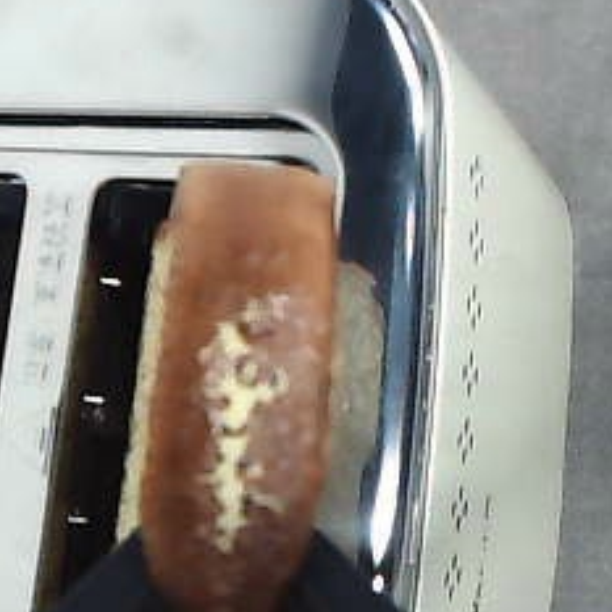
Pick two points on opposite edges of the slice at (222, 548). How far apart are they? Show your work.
True size ≈ 1.4 cm
Endpoints: (144, 544), (304, 554)
Apparent size = sqrt((304 - 144)^2 + (554 - 544)^2) = 160 px
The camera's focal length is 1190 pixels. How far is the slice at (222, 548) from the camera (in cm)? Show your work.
Distance from the camera = focal length * true size / apparent size = 1190 * 1.4 / 160 = 10.4 cm
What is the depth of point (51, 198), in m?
0.25
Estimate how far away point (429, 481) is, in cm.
21.7
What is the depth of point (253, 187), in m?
0.11
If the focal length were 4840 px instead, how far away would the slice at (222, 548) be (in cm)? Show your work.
Distance from the camera = focal length * true size / apparent size = 4840 * 1.4 / 160 = 42.4 cm
